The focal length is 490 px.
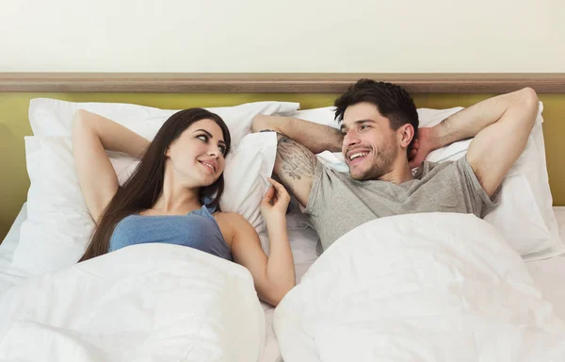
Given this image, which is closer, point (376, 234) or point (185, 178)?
point (376, 234)

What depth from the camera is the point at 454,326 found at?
0.96 meters

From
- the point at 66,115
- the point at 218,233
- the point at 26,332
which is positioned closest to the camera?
the point at 26,332

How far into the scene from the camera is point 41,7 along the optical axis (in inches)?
69.2

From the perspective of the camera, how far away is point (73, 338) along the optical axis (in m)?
0.90

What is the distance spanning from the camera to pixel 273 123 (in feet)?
5.46

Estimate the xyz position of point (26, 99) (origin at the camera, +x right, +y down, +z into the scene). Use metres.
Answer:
(-0.91, -0.29, 1.74)

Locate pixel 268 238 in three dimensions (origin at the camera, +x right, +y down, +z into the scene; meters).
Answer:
(-0.04, 0.18, 1.49)

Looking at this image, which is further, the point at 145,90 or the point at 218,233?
the point at 145,90

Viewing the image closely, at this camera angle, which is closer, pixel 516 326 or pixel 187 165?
pixel 516 326

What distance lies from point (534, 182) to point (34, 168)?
1.57m

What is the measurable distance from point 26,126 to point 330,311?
1.32 m

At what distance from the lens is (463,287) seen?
1.05 meters

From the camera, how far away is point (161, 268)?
1.11 metres

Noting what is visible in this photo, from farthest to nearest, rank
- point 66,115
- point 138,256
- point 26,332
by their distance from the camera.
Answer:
point 66,115 > point 138,256 > point 26,332

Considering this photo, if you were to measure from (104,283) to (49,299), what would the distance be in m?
0.12

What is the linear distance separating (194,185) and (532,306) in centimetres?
95

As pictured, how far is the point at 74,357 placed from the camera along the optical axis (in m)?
0.87

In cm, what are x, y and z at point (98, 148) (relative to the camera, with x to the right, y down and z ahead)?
(-56, -10, 150)

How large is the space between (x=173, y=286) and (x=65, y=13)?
1217 millimetres

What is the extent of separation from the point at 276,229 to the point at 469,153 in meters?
0.65

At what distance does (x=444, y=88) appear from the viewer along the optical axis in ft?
5.73

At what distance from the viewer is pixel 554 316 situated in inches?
41.6
